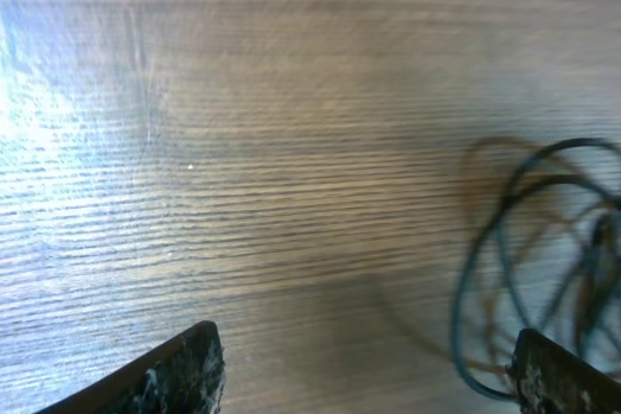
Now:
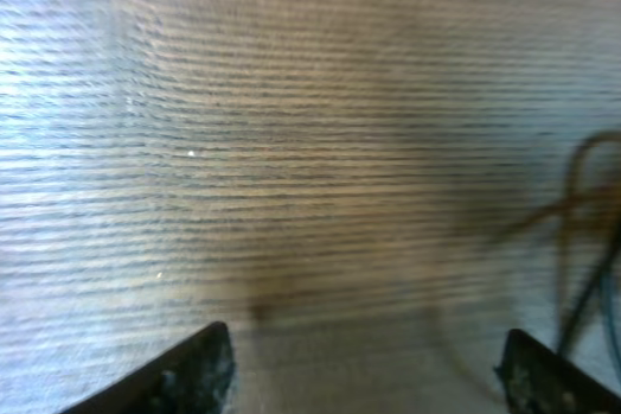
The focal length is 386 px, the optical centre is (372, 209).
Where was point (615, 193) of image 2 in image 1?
[503, 182]
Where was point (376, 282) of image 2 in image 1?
[328, 255]
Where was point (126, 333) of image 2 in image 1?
[146, 299]
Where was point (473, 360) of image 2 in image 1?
[410, 316]
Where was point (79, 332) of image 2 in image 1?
[113, 299]
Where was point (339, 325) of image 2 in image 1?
[303, 289]
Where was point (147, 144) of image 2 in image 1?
[161, 161]
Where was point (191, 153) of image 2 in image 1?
[190, 166]
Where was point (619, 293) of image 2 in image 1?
[520, 259]
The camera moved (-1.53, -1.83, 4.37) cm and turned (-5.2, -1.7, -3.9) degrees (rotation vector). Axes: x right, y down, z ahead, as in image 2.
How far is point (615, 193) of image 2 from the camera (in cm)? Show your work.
In image 1: (503, 182)
Lens distortion: small
Without the rotation = (503, 182) rotated by (5.2, 1.7, 3.9) degrees = (520, 156)
Shift in x = 520 - 615 = -95 px
Pixels from centre = 520 - 372 = 148 px
Depth = (focal length * move right - pixels from centre * move ahead) / shift = (386 * (-1.53) - 148 * 4.37) / (-95) = (-590.58 - 646.76) / (-95) = -1237.34 / (-95) = 13.0 cm
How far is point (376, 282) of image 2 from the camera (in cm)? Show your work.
In image 1: (328, 255)
Lens distortion: small
Without the rotation = (328, 255) rotated by (5.2, 1.7, 3.9) degrees = (338, 217)
Shift in y = 217 - 282 = -65 px
Pixels from centre = 217 - 209 = 8 px
Depth = (focal length * move down - pixels from centre * move ahead) / shift = (386 * (-1.83) - 8 * 4.37) / (-65) = (-706.38 - 34.96) / (-65) = -741.34 / (-65) = 11.4 cm
